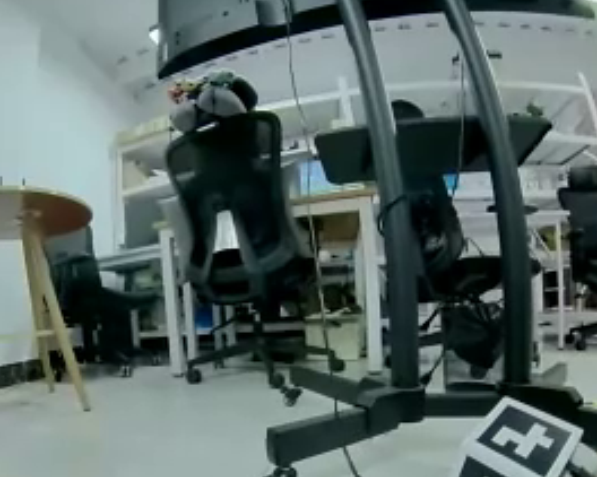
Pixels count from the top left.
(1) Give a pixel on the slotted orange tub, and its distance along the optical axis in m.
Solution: Slotted orange tub not found
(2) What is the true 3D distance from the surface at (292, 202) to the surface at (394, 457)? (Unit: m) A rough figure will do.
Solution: 1.1 metres
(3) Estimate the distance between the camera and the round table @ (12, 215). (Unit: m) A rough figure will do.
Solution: 0.9 metres
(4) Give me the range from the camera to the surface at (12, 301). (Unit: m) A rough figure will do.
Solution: 1.4 metres
